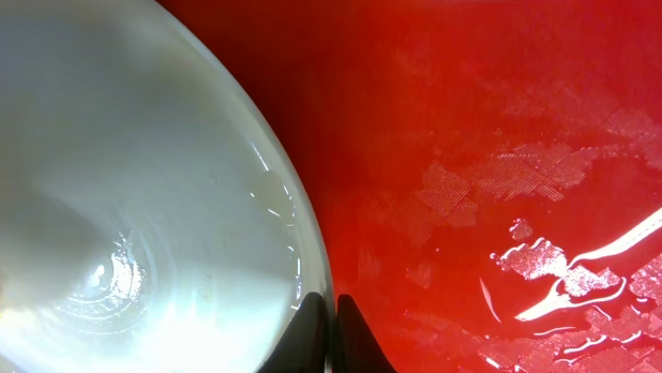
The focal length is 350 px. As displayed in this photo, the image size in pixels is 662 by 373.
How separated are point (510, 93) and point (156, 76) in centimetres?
9.1

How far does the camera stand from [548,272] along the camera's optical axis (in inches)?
3.91

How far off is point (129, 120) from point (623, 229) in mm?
137

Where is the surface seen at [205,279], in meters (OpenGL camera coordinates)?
(-0.040, -0.029, -0.110)

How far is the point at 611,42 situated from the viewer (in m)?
0.08

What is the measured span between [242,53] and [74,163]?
6.1 centimetres

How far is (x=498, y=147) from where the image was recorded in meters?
0.09

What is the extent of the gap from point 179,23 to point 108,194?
0.181 ft

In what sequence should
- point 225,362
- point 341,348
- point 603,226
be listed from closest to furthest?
1. point 341,348
2. point 603,226
3. point 225,362

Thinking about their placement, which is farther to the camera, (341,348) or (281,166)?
(281,166)

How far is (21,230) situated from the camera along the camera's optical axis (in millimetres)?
112

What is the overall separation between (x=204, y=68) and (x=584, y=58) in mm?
93

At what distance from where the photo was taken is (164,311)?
0.12 m

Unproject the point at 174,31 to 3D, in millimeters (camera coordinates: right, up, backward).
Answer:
(-40, 40, -88)

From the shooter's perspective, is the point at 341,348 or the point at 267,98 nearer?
the point at 341,348

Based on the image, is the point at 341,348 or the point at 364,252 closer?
the point at 341,348

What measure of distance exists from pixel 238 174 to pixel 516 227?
7.9 centimetres

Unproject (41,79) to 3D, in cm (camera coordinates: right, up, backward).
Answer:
(-8.0, 2.9, -9.4)

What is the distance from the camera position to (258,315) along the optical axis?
0.11 meters

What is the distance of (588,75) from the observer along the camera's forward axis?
0.08 meters

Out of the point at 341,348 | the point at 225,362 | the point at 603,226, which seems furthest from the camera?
the point at 225,362

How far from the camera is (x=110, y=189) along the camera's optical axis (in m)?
0.10

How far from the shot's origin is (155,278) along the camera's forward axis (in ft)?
0.37
